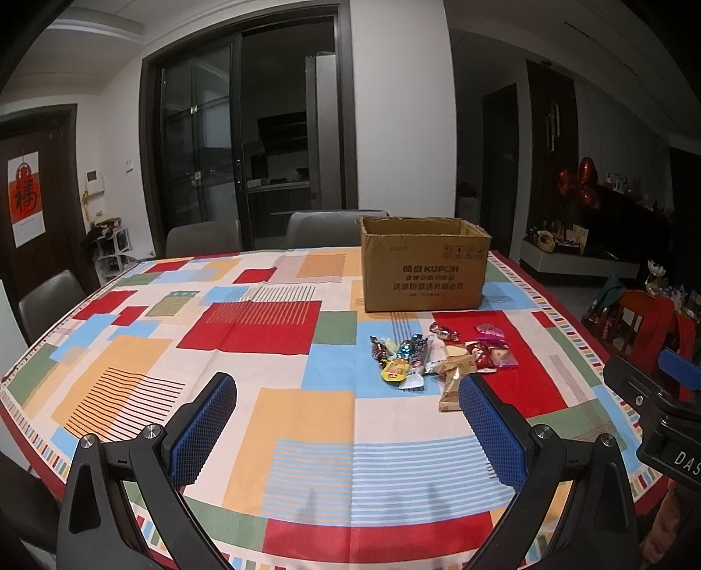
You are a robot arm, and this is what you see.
Given the open cardboard box @ x=423, y=266 and the spot at pixel x=487, y=420, return the one farther from the camera.
1. the open cardboard box @ x=423, y=266
2. the spot at pixel x=487, y=420
1
distance from camera to the patterned tablecloth @ x=263, y=351?
1. 0.413 m
2. 0.900 m
1
Range to the spot at pixel x=558, y=244?
1. 1.865 m
2. 3.064 m
1
Find the distance between the spot at pixel x=195, y=164 and the camera.
1. 4.734 m
2. 1.507 m
3. 8.391 m
4. 2.670 m
2
Camera-wise, the spot at pixel x=521, y=137 or the spot at pixel x=441, y=258, which is closer?
1. the spot at pixel x=521, y=137
2. the spot at pixel x=441, y=258
2
Of the spot at pixel x=570, y=252 and the spot at pixel x=200, y=251, which sits deeper in the scene?
1. the spot at pixel x=200, y=251
2. the spot at pixel x=570, y=252
2
Calculate the distance from the patterned tablecloth @ x=263, y=351 to the open cardboard box @ x=423, y=266.
1. 0.306 m
2. 0.212 m
1
